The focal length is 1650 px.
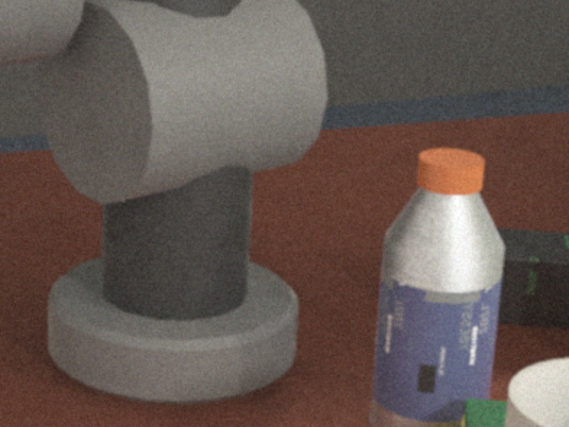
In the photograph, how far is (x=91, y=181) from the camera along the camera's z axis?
2.642 feet

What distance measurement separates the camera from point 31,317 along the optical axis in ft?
2.976

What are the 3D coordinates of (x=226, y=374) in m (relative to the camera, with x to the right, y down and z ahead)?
(-0.029, 0.079, 0.816)

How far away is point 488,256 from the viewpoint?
0.764 metres

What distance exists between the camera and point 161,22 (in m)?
0.775

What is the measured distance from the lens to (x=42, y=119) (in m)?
0.830

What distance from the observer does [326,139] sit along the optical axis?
49.11 inches

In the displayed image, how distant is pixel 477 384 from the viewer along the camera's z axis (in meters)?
0.785

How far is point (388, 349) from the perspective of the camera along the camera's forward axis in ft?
2.573

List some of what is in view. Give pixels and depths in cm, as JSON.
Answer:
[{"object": "bottle", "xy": [436, 306], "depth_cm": 76.4}]
